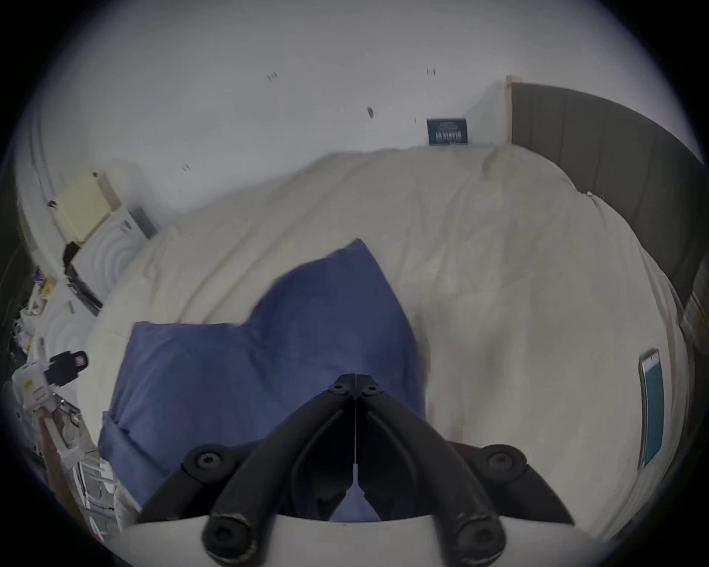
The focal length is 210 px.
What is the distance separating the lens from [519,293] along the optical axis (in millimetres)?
197

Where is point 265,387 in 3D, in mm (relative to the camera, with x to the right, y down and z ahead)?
(-97, 113, 200)

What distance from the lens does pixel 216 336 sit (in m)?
0.255

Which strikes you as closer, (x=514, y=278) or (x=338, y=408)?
(x=338, y=408)

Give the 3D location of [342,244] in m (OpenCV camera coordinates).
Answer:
(-0.019, -0.063, 0.334)

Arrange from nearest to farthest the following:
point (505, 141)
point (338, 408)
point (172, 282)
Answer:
point (338, 408) → point (172, 282) → point (505, 141)

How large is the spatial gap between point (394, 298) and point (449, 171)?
42.1 cm

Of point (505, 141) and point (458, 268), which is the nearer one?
point (458, 268)

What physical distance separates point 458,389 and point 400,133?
0.904 metres

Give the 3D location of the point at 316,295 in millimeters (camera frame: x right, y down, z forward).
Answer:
(-47, 14, 254)

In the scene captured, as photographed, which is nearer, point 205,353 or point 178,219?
point 205,353

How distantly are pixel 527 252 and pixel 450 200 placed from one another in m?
0.175

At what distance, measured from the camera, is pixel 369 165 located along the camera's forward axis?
23.44 inches

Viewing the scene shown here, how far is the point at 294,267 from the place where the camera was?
12.74 inches

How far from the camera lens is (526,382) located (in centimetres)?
14.1

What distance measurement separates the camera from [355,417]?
0.080 m

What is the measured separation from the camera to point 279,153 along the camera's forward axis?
783mm

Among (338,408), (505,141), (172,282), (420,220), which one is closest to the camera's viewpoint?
(338,408)

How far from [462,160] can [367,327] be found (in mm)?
572

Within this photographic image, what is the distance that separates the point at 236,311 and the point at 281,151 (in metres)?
0.806

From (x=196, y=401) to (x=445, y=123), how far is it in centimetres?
110.2

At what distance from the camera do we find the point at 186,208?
0.962 metres

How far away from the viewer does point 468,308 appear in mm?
207
